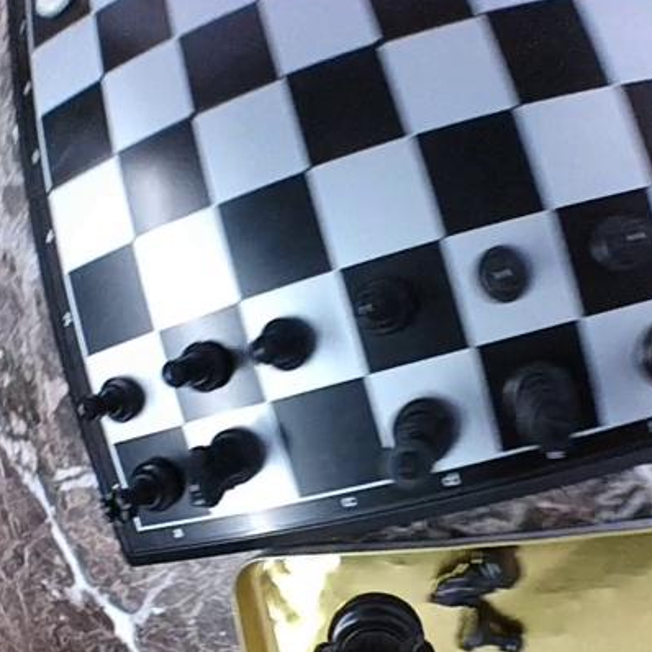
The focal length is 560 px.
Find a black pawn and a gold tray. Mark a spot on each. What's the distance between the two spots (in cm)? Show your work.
Black pawn: at (284, 346), depth ≈ 15.7 cm
Gold tray: at (626, 608), depth ≈ 17.3 cm
Gap in the image plane ≈ 14.5 cm
Depth gap = 17.3 - 15.7 = 1.6 cm
Straight-line distance = √(gap in the image plane² + depth gap²) = √(14.5² + 1.6²) = 14.6 cm
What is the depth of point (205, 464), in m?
0.149
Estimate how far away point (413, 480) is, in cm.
14.8
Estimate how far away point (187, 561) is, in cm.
20.2
